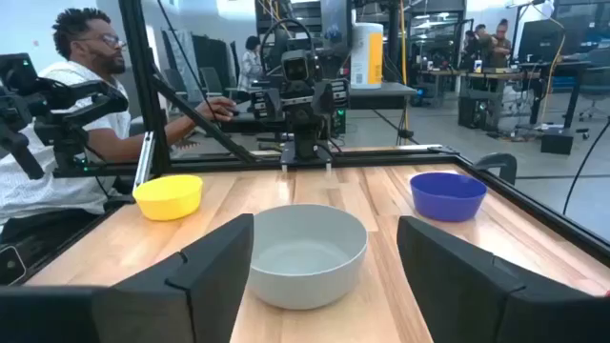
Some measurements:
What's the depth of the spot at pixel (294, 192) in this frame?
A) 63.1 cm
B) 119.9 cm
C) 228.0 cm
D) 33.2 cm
A)
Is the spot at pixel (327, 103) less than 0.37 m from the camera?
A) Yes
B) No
B)
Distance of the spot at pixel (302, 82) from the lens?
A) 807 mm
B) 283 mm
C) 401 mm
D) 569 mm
D)
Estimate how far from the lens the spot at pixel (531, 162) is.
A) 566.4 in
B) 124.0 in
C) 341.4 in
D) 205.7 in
B)
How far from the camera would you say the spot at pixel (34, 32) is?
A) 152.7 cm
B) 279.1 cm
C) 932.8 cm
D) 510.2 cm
B)
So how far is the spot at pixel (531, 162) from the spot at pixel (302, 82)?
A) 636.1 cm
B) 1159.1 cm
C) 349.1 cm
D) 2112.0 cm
C)
